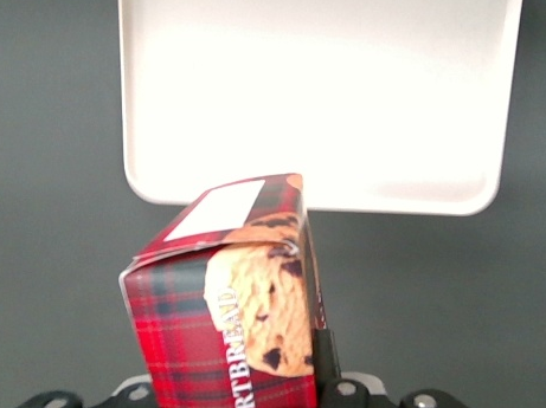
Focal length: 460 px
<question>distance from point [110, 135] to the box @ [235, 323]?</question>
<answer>43.2 centimetres.</answer>
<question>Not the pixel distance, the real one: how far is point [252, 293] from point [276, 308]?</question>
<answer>0.6 centimetres.</answer>
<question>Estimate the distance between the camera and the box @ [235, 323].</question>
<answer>9.4 centimetres.</answer>
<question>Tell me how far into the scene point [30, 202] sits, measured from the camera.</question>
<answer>50.9 centimetres.</answer>
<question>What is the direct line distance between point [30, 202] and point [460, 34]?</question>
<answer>47.8 centimetres.</answer>
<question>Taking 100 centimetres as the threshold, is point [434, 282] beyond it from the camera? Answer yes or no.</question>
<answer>No.</answer>
